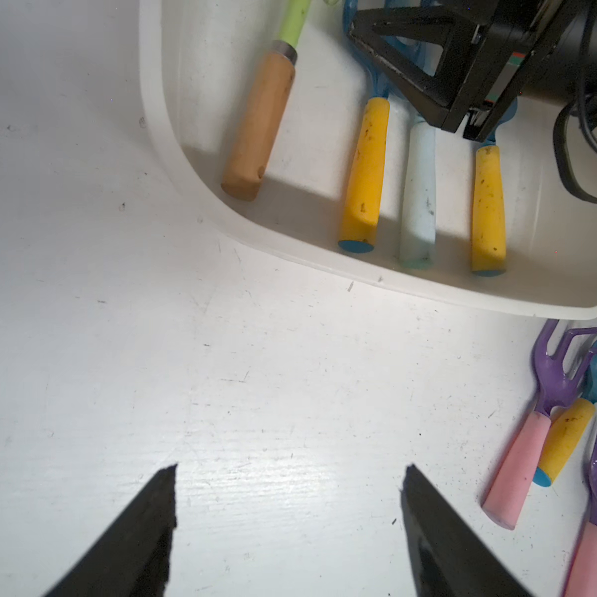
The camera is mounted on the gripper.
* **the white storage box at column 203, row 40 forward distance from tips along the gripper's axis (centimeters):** 18.2
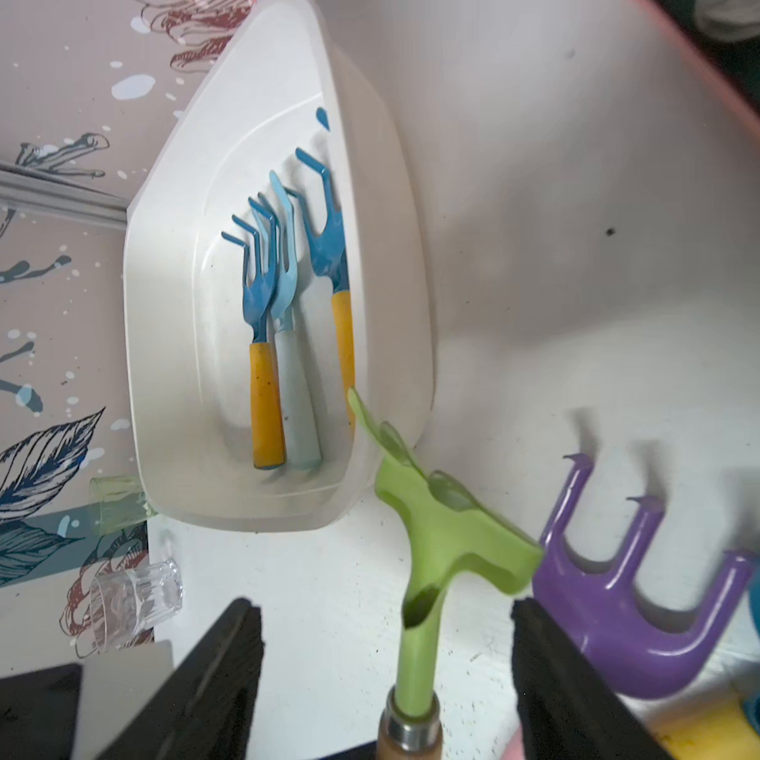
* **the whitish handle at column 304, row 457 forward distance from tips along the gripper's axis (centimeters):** 21.7
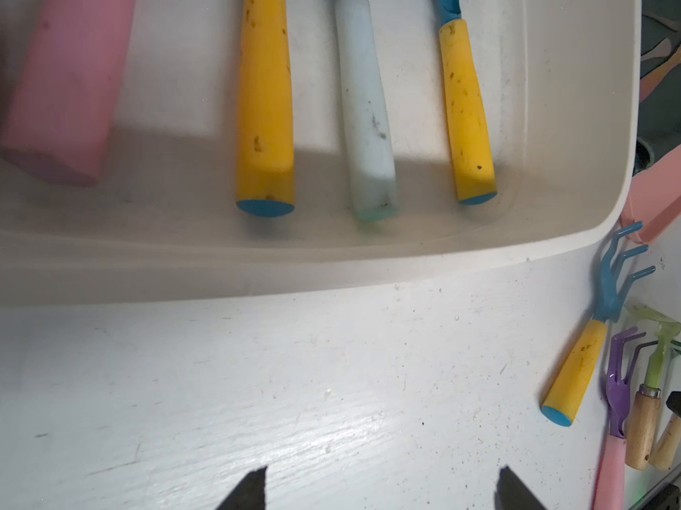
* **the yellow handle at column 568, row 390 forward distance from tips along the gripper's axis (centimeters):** 16.0
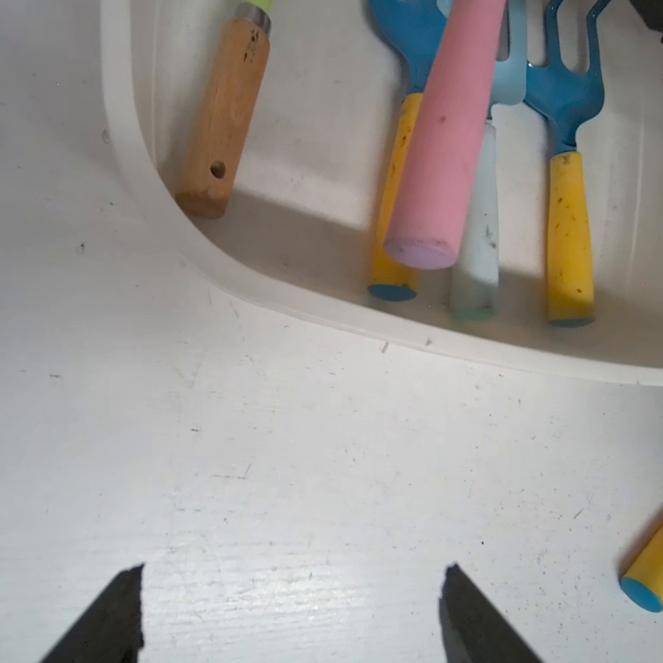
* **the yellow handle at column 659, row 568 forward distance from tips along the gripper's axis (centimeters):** 14.1
